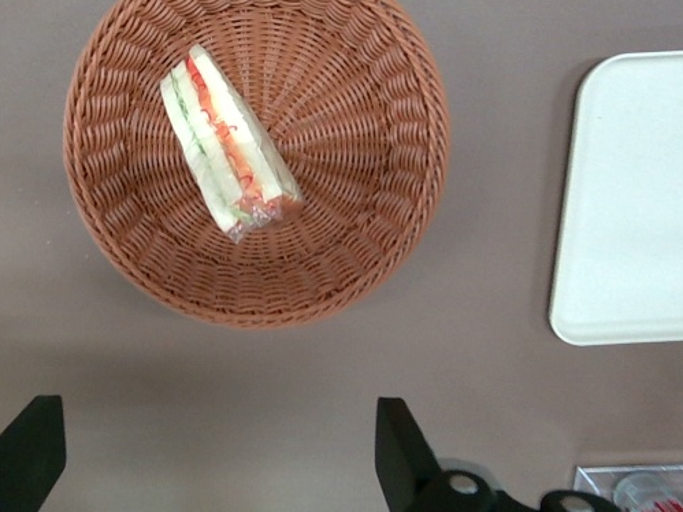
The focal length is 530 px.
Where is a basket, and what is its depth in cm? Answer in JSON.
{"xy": [370, 242], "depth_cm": 44.8}
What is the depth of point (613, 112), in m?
0.445
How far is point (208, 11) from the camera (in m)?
0.409
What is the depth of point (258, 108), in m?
0.430
